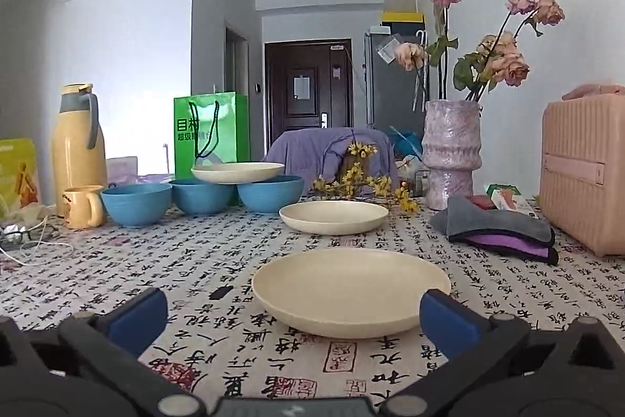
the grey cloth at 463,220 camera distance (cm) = 54.6
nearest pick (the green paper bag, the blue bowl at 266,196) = blue bowl
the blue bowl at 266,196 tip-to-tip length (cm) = 12.5
